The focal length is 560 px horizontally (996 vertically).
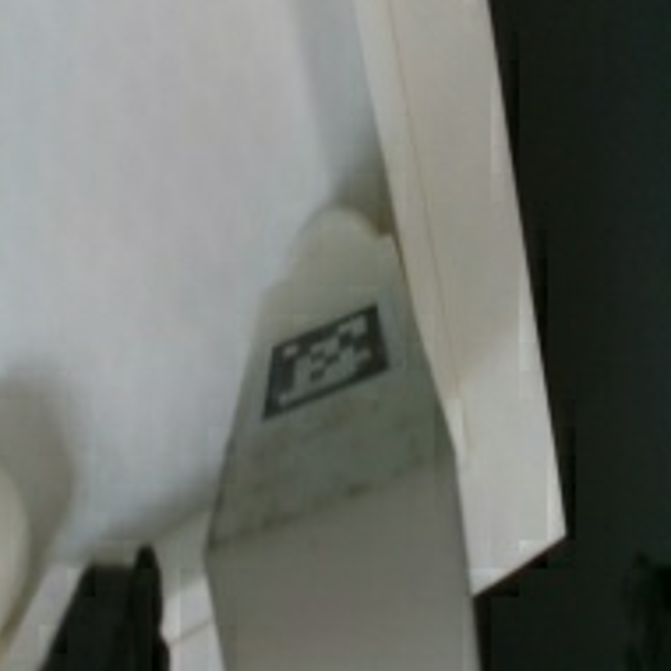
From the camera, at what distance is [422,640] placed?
0.234 feet

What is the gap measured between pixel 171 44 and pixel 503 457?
4.12 inches

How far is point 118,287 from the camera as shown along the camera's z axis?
15.8 cm

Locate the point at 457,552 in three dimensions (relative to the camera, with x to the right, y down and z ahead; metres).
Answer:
(0.015, 0.015, 0.070)

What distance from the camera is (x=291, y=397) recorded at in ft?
0.298

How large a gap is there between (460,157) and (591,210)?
5.4cm

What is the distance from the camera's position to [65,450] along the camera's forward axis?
0.166 metres

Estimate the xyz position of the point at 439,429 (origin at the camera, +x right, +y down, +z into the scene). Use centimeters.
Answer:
(1.4, 0.7, 7.3)

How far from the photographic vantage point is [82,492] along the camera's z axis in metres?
0.169

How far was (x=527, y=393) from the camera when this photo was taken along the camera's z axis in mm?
138

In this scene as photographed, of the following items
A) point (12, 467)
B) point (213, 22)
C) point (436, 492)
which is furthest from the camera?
point (12, 467)

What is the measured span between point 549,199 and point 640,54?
32mm

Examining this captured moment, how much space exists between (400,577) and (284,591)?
0.014 meters

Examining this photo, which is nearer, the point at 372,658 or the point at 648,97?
the point at 372,658

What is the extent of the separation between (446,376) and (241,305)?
59 mm

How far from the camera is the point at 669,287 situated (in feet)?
0.532

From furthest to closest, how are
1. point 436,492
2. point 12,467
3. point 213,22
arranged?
point 12,467 → point 213,22 → point 436,492

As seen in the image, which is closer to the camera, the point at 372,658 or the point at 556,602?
the point at 372,658

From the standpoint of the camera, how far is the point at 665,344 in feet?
0.542

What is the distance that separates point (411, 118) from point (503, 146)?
0.071 ft

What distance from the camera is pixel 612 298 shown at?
0.162m

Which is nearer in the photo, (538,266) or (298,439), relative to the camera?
(298,439)

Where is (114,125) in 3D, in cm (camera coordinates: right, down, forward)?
(-5.9, -3.1, 15.0)
